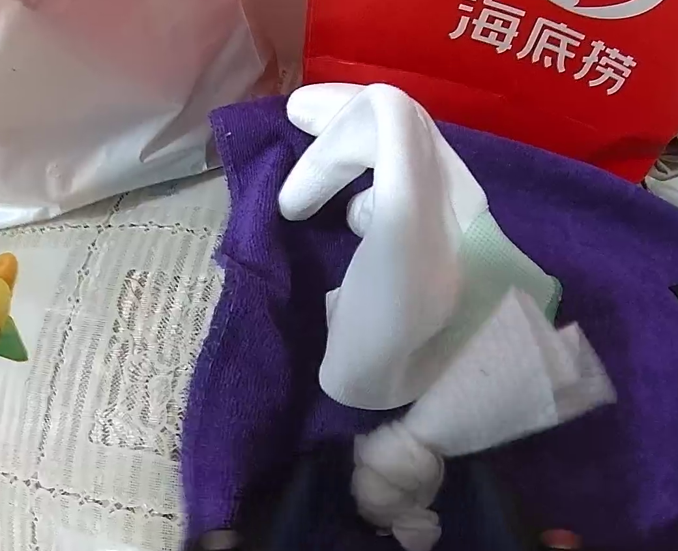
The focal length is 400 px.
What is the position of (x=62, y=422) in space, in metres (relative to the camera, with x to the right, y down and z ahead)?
(-0.114, 0.050, 0.125)

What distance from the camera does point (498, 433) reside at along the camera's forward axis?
113 millimetres

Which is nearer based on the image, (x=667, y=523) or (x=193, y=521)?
(x=193, y=521)

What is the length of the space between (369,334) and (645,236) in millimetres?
214

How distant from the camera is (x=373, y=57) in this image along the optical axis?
17.9cm

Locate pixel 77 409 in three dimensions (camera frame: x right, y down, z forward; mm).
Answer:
(-107, 46, 129)

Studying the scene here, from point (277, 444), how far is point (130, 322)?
0.089 meters

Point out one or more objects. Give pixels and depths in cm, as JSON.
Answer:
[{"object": "knotted white paper cloth", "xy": [397, 489], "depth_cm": 10.8}]

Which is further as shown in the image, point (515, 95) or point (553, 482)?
point (515, 95)

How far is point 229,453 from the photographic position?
0.094m

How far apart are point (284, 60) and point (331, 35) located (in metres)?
0.048

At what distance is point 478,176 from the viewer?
0.625ft

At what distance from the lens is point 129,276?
16.2cm

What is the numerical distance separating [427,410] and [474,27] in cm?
16.9

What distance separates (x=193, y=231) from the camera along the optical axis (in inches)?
7.01

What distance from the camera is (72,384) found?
0.134 metres

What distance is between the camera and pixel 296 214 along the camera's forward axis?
14.7 cm

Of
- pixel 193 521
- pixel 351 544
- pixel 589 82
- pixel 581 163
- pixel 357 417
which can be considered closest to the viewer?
pixel 193 521
